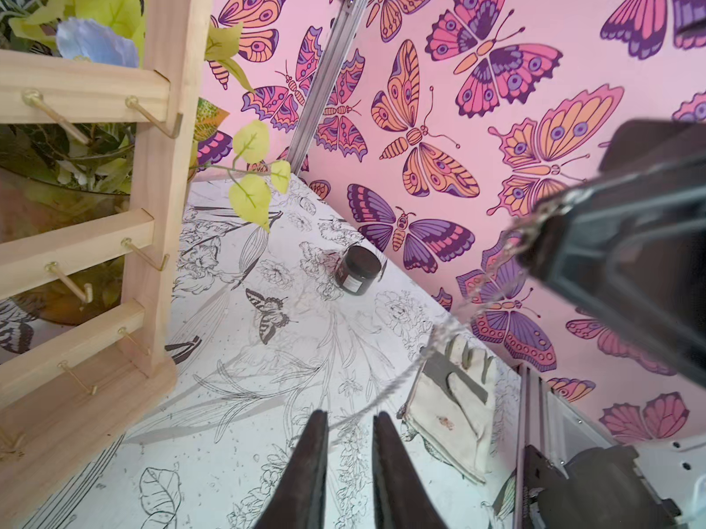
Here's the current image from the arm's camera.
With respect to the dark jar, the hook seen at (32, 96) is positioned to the left in the frame.
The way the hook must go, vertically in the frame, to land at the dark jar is down.
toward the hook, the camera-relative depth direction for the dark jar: closer
